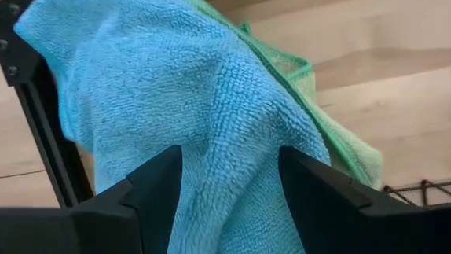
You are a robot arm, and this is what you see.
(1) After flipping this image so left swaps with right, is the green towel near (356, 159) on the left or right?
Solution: left
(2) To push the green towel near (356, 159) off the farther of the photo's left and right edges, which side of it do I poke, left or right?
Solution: right
